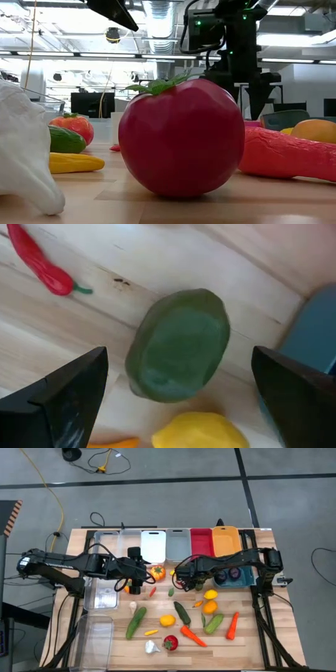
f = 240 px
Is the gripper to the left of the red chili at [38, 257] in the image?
No.

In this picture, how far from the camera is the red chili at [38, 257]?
137mm.

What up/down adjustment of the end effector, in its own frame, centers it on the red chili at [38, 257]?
39mm up.

